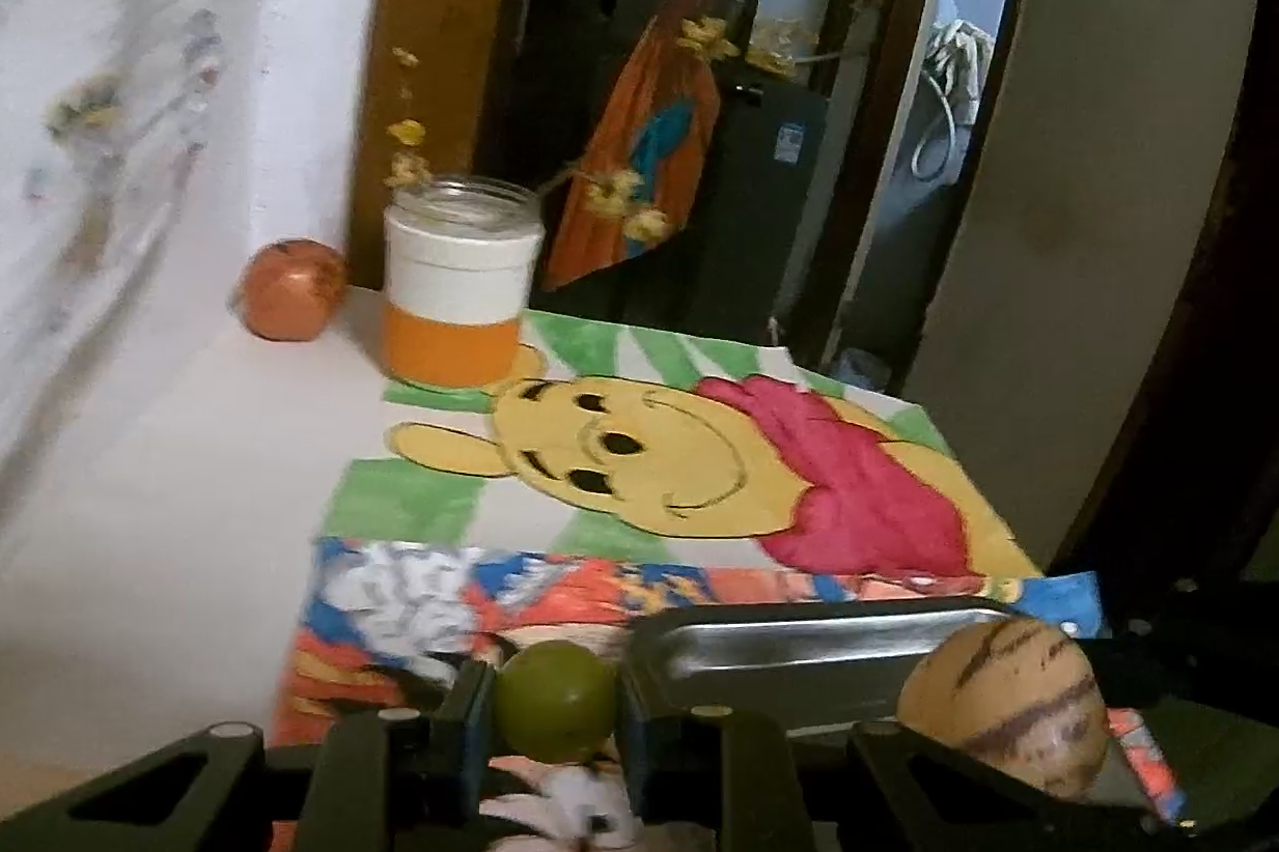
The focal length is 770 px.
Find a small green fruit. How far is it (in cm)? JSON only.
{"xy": [554, 690], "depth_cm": 14.1}
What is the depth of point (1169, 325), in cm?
72.4
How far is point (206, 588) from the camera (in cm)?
26.7
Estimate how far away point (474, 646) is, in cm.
27.3
